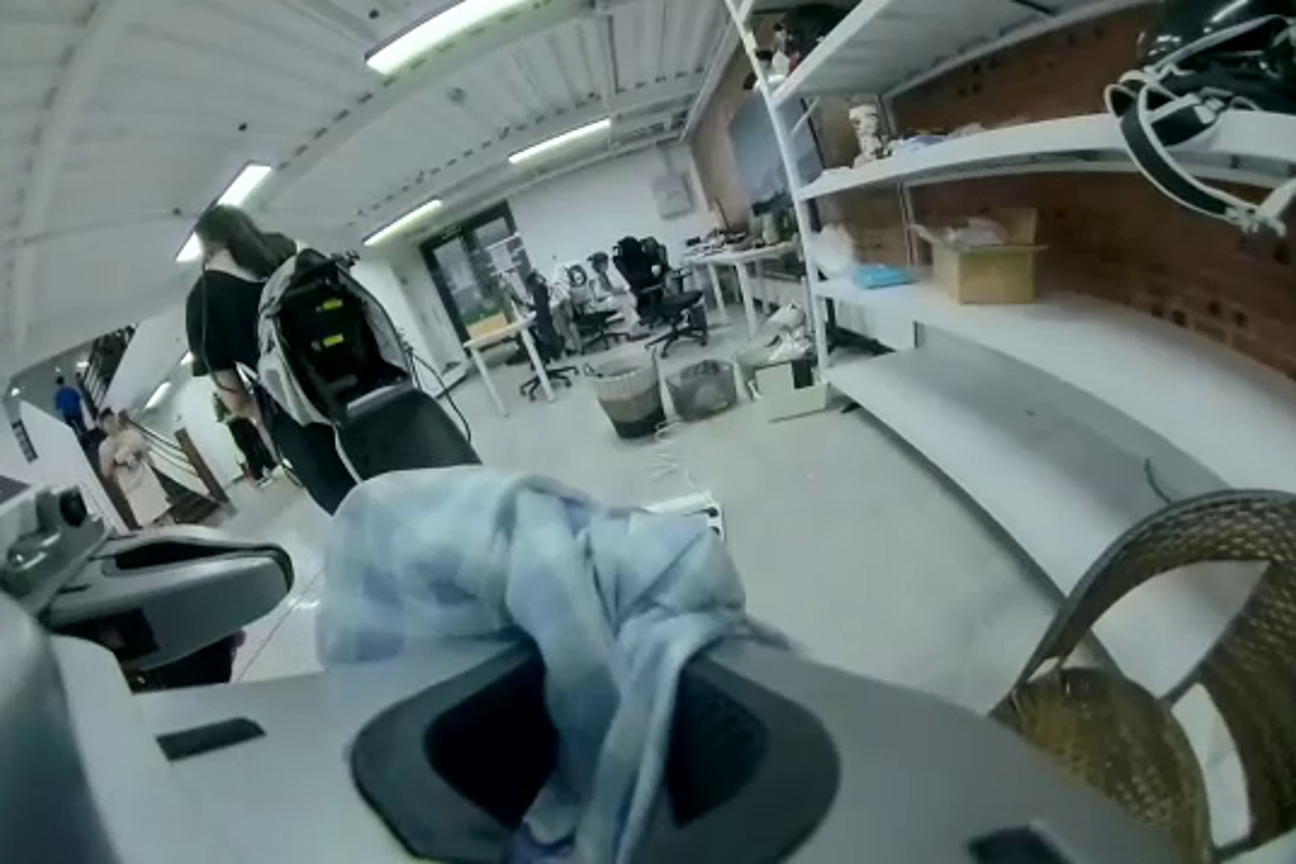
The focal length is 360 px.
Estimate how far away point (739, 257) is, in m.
2.498
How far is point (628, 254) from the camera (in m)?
3.336
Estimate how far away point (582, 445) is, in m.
2.258
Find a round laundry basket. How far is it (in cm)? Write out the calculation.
Location: (626, 382)
Opposite edges: (605, 407), (657, 381)
Apparent size = sqrt((657 - 605)^2 + (407 - 381)^2) = 58 px
Real size: about 31.4 cm
Depth = focal length * real size / apparent size = 360 * 31.4 / 58 = 194.9 cm
